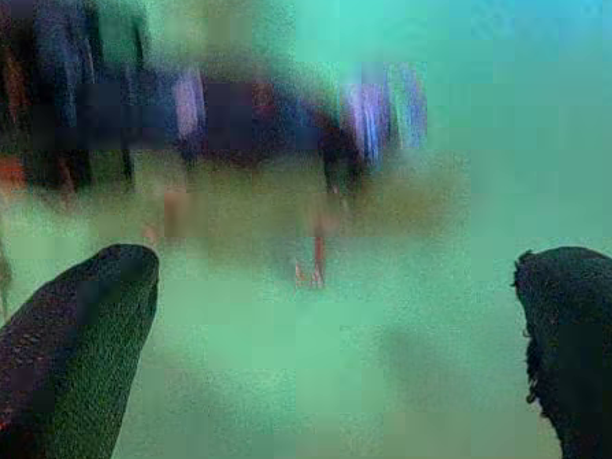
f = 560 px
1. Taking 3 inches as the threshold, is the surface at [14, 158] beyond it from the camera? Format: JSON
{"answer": true}
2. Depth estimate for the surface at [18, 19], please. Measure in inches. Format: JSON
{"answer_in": 5.5}
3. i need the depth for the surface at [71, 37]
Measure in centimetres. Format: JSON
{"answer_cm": 14.1}
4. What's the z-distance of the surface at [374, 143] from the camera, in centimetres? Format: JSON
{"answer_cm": 14.0}
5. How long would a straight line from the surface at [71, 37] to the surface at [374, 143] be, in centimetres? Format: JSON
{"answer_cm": 8.3}
